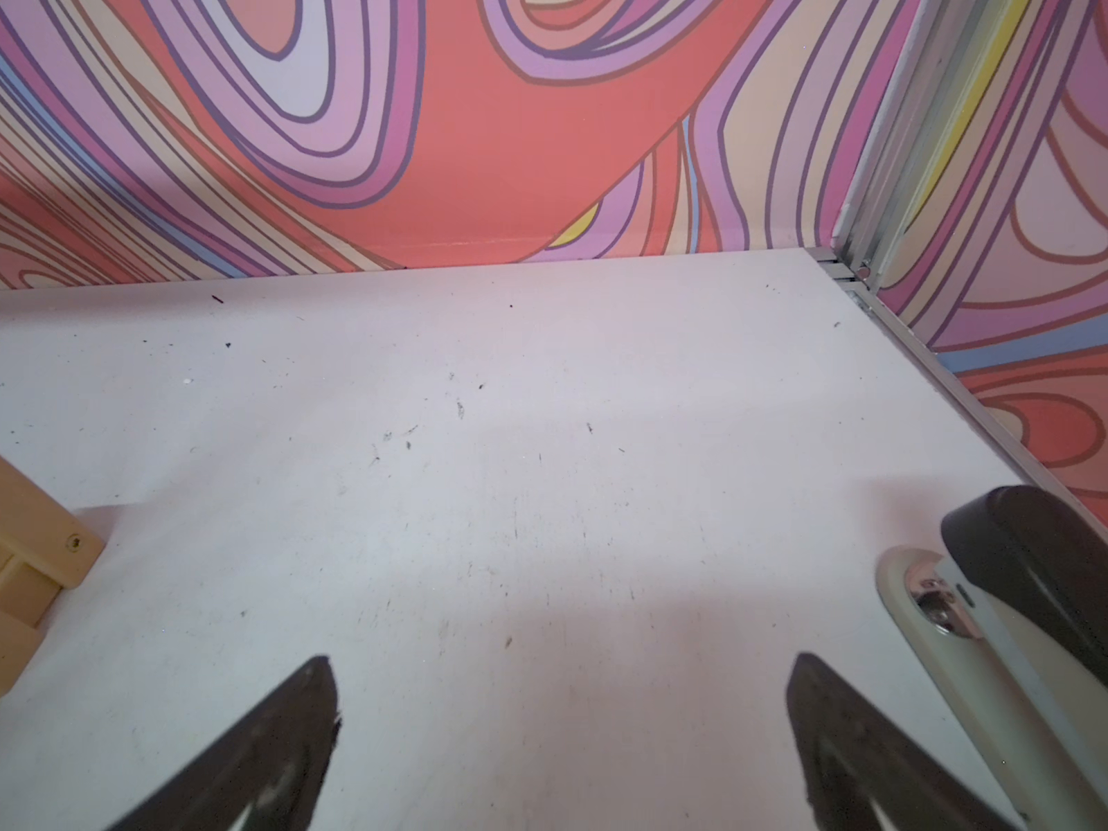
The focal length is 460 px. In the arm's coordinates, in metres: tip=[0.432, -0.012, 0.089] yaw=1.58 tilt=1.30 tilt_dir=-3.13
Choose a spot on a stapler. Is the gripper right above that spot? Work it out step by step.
Stapler: at (1046, 633)
Spot straight below the gripper: (567, 786)
Error right in the image ≈ 0.139 m
Error up in the image ≈ 0.026 m
Image right, in the arm's axes = (cos(yaw), sin(yaw)) = (cos(1.58), sin(1.58)) = (-0.009, 1.000)
Image up, in the arm's axes = (-sin(yaw), cos(yaw)) = (-1.000, -0.009)
Move = error right * image right + error up * image up = 0.139 * (-0.009, 1.000) + 0.026 * (-1.000, -0.009) = (-0.027, 0.139) m
Goal = tip + move = (0.432, -0.012) + (-0.027, 0.139) = (0.405, 0.127) m
Distance to move = sqrt((-0.027)^2 + 0.139^2) = 0.142 m
Lined up (within 0.02 m)? 0.142 >= 0.02, so no
